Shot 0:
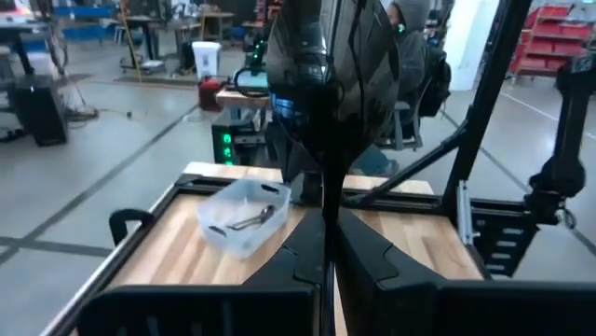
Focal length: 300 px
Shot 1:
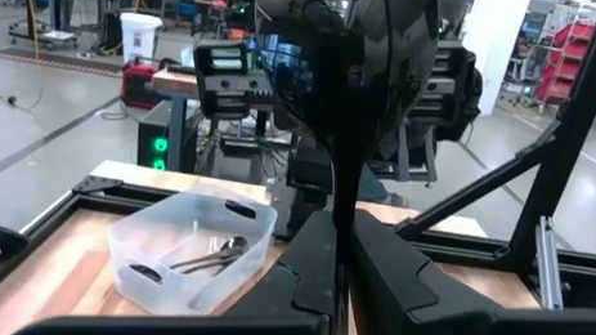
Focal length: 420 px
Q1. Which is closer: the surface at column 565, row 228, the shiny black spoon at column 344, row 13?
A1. the shiny black spoon at column 344, row 13

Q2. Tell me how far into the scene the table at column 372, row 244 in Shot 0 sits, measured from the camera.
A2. about 76 millimetres

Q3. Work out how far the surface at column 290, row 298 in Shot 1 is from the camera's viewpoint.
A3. about 62 millimetres

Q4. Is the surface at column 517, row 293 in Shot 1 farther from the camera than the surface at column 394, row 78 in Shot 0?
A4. yep

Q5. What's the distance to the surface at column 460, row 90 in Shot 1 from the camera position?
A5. about 282 millimetres

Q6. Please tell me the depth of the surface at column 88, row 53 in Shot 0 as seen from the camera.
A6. about 5591 millimetres

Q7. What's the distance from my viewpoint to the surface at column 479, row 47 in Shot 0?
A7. about 4616 millimetres

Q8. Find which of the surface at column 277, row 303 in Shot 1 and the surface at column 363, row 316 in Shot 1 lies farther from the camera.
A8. the surface at column 363, row 316 in Shot 1

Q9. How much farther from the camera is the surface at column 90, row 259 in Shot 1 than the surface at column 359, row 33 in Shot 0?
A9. 473 millimetres

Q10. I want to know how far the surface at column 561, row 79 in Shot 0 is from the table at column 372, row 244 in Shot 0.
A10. about 911 millimetres

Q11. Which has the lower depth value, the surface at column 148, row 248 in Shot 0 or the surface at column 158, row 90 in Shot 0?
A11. the surface at column 148, row 248 in Shot 0

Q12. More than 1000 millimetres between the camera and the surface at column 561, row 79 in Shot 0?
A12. nope

